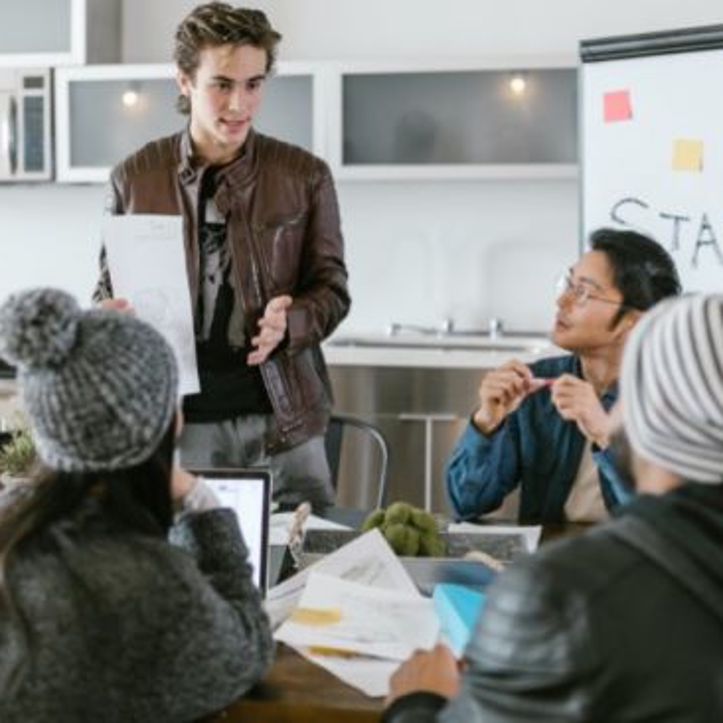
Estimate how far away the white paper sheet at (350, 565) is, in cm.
182.6
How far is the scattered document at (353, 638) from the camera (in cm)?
163.2
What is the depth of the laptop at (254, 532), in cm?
178.1
